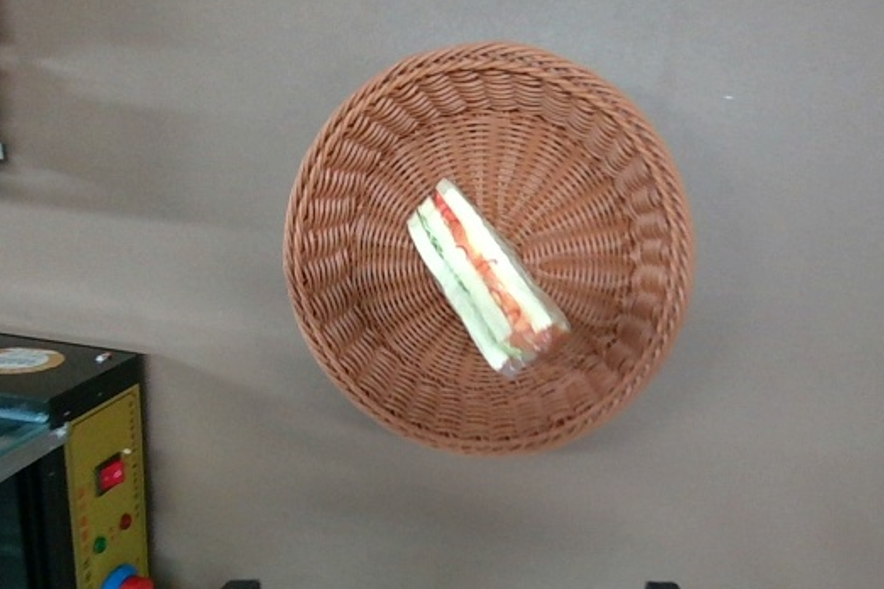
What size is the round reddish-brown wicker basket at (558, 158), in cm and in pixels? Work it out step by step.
Actual size: about 29.4 cm
Edge pixels: (488, 44), (488, 452)
Apparent size = 452 - 44 = 408 px
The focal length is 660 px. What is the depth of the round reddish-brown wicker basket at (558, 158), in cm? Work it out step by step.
Distance from the camera = focal length * actual size / apparent size = 660 * 29.4 / 408 = 47.6 cm
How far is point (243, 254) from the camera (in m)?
0.53
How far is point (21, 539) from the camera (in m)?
0.45
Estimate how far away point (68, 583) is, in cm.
48.4
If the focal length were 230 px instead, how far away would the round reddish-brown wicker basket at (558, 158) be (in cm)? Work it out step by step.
Distance from the camera = focal length * actual size / apparent size = 230 * 29.4 / 408 = 16.6 cm
